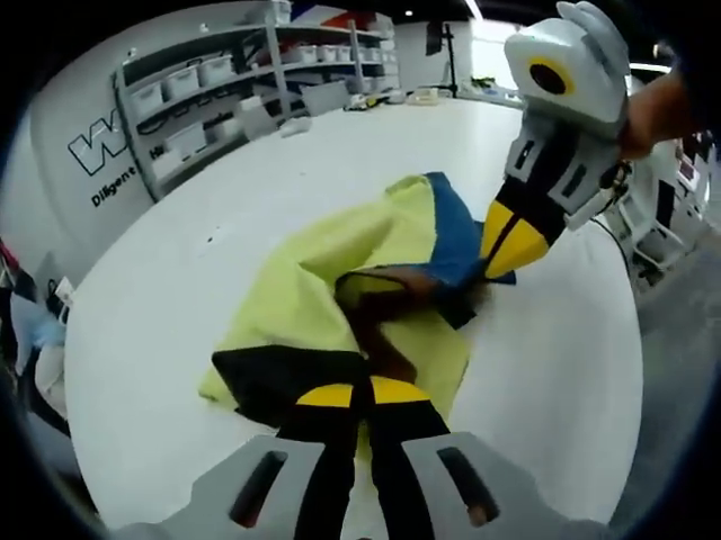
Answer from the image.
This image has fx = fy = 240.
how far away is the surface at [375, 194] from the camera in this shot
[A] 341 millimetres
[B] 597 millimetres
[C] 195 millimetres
[A] 341 millimetres
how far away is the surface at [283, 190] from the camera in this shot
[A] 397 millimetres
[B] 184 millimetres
[A] 397 millimetres
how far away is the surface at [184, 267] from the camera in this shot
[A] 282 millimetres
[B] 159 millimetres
[A] 282 millimetres
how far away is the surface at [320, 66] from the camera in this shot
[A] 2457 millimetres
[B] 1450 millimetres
[A] 2457 millimetres
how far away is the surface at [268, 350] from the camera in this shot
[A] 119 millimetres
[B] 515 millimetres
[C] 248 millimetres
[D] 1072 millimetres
[A] 119 millimetres
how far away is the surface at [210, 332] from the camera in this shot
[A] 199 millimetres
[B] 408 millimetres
[A] 199 millimetres
